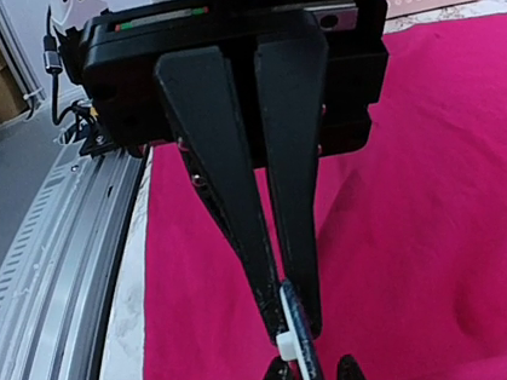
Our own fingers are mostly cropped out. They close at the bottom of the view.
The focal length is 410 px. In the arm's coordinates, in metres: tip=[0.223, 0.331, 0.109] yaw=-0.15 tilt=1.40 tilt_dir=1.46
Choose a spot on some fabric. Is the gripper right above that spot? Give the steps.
Fabric: at (506, 232)
Going straight down, the gripper lands at: (312, 371)
Gap right in the image: about 0.093 m
Gap up in the image: about 0.098 m
Image right, in the arm's axes = (cos(yaw), sin(yaw)) = (cos(-0.15), sin(-0.15)) = (0.989, -0.149)
Image up, in the arm's axes = (-sin(yaw), cos(yaw)) = (0.149, 0.989)
Move = gap right * image right + gap up * image up = 0.093 * (0.989, -0.149) + 0.098 * (0.149, 0.989) = (0.107, 0.083) m
Goal = tip + move = (0.223, 0.331) + (0.107, 0.083) = (0.330, 0.414) m
Distance to move = sqrt(0.107^2 + 0.083^2) = 0.135 m
Lined up (within 0.02 m)? 0.135 >= 0.02, so no
